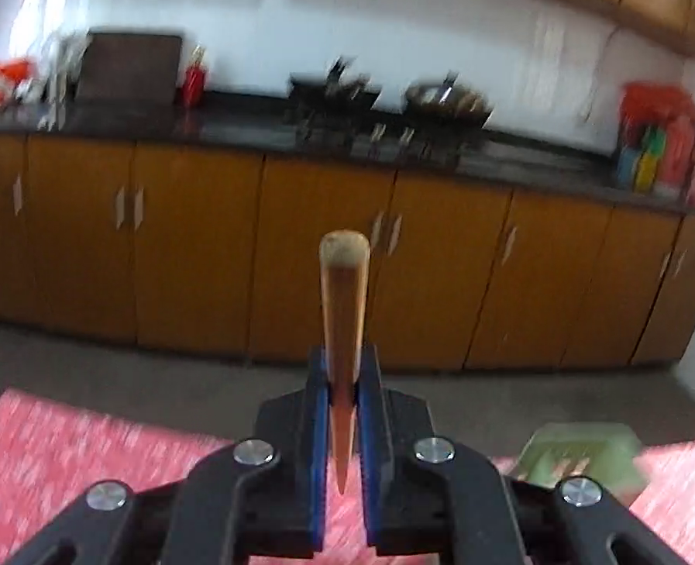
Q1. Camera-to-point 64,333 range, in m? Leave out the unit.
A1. 1.46

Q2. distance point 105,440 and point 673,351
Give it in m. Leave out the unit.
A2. 2.17

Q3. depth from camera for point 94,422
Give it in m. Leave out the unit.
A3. 0.42

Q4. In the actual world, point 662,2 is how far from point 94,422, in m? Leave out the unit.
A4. 2.09

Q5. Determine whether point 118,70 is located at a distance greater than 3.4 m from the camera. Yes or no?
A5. no

